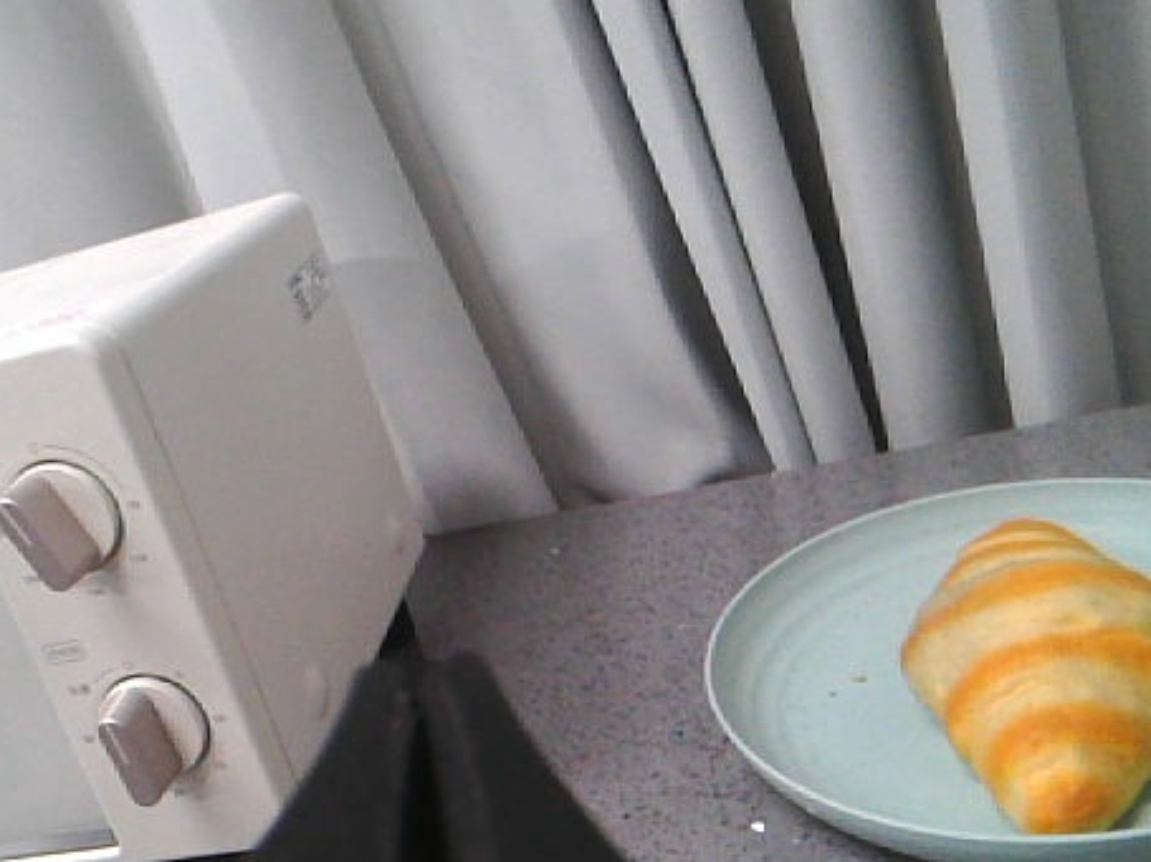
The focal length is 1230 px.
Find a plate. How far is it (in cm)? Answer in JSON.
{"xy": [813, 698], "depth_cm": 42.8}
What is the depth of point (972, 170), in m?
0.543
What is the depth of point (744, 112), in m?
0.552
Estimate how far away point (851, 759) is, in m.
0.393
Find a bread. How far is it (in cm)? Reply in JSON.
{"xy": [1061, 666], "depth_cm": 34.4}
